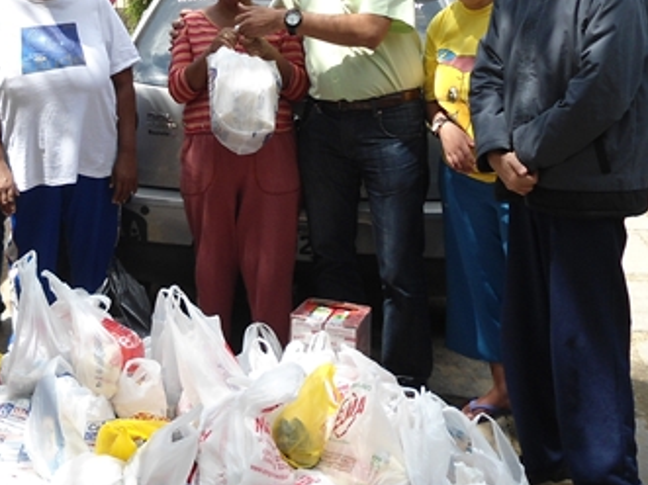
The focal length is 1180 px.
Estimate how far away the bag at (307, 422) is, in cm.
293.9
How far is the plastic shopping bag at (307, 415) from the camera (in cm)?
293.9
